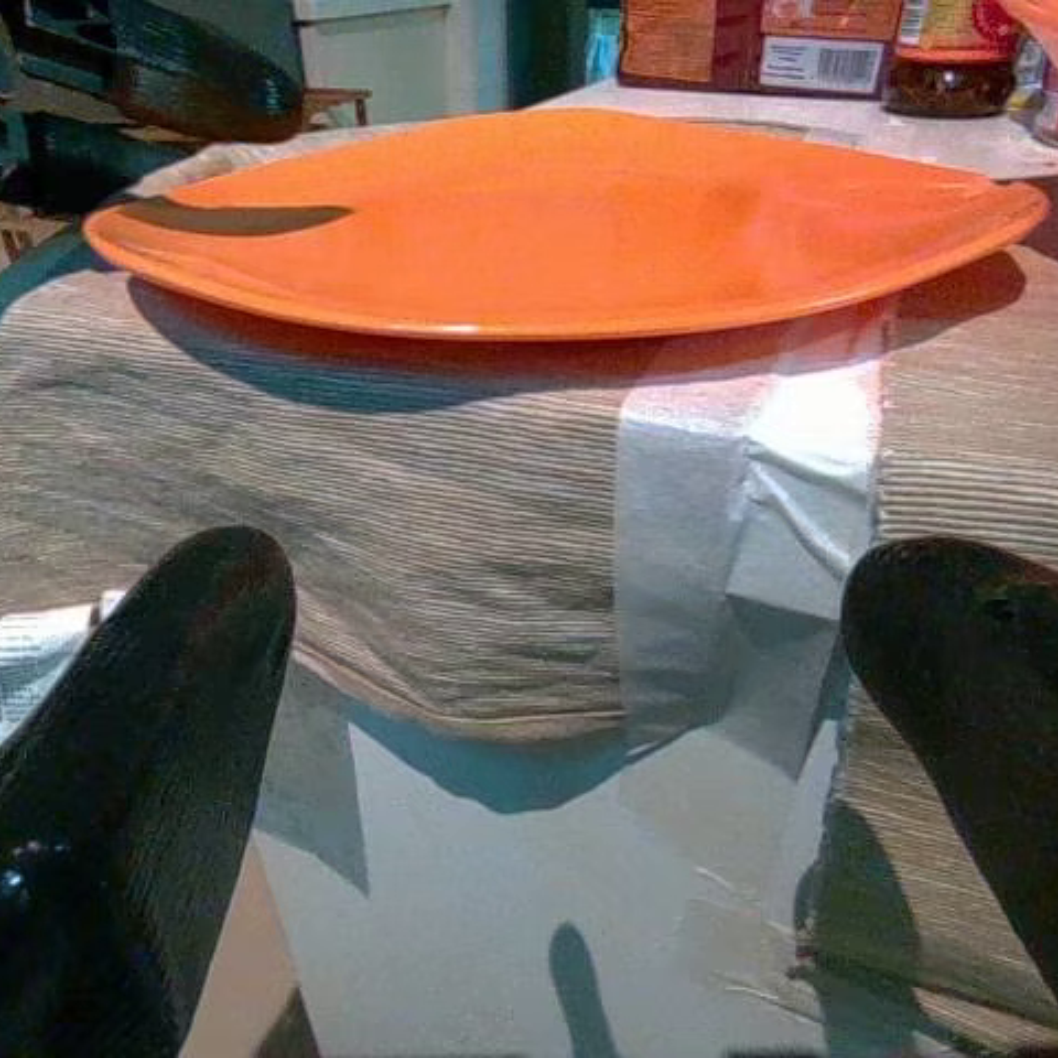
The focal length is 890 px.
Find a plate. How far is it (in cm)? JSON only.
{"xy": [560, 212], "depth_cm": 27.6}
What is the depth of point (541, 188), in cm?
30.1
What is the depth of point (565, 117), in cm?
34.3
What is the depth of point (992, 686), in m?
0.076
